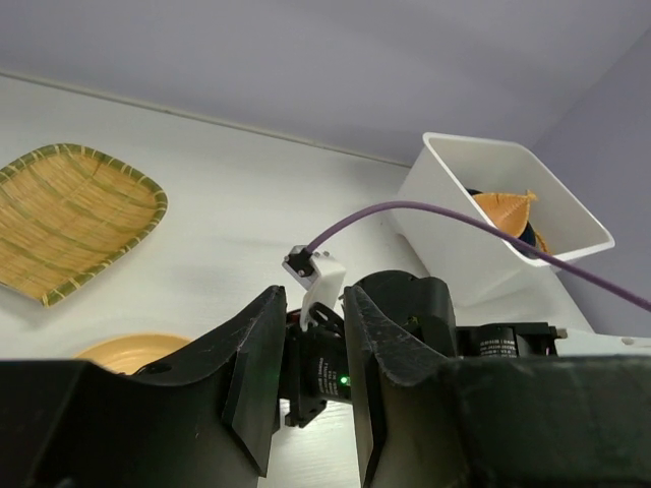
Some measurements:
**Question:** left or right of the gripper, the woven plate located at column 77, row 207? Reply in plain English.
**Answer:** Hmm, left.

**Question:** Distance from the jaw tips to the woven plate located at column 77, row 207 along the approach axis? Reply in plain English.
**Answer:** 9.9 in.

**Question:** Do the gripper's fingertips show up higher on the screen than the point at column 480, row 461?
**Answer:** Yes.

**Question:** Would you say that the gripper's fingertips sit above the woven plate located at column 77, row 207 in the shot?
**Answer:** No.

